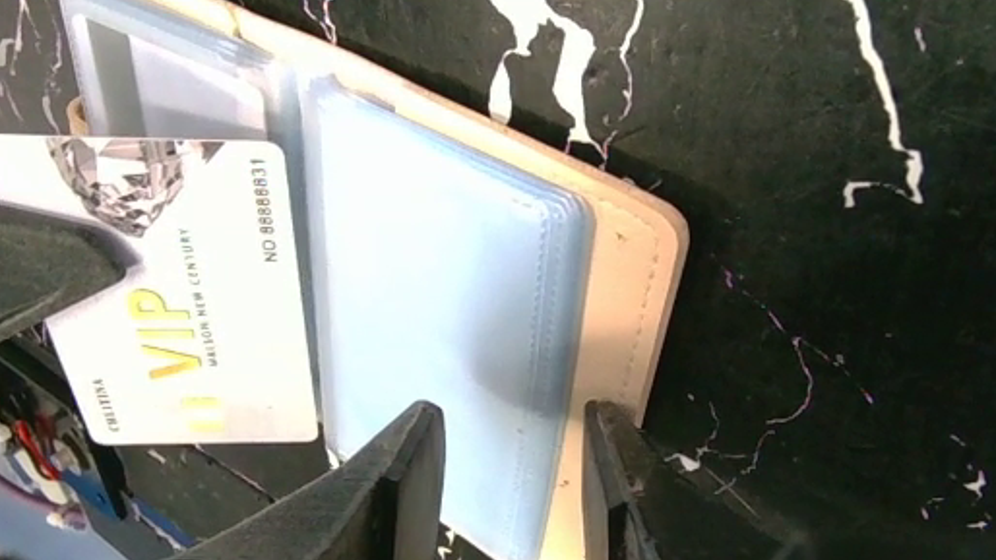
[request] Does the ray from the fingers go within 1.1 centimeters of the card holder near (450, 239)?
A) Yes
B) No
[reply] B
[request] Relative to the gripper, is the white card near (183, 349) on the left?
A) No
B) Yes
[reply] B
